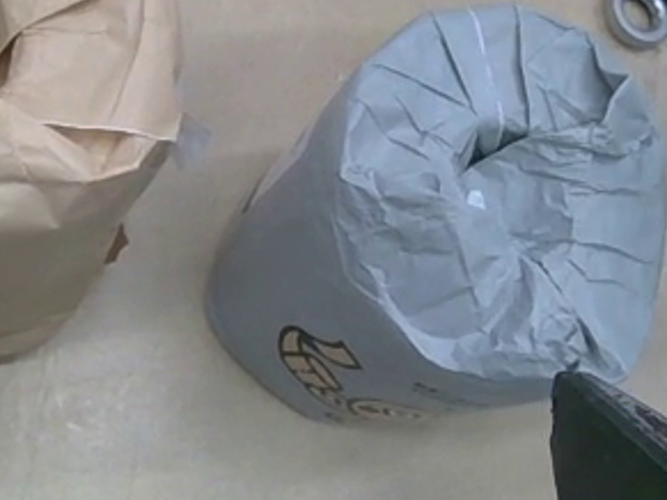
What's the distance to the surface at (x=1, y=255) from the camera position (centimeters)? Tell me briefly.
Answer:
In camera coordinates, the surface at (x=1, y=255) has a depth of 22.4 cm.
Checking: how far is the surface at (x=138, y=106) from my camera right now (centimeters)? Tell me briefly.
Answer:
Looking through the camera, the surface at (x=138, y=106) is about 21.6 cm away.
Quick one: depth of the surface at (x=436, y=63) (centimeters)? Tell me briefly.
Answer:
From where the picture was taken, the surface at (x=436, y=63) is about 26.9 cm away.
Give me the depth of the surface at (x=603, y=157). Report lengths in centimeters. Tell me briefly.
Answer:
The surface at (x=603, y=157) lies at roughly 27.7 cm from the camera.
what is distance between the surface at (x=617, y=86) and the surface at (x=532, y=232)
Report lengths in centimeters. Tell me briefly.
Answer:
The distance separating the surface at (x=617, y=86) and the surface at (x=532, y=232) is roughly 4.9 cm.
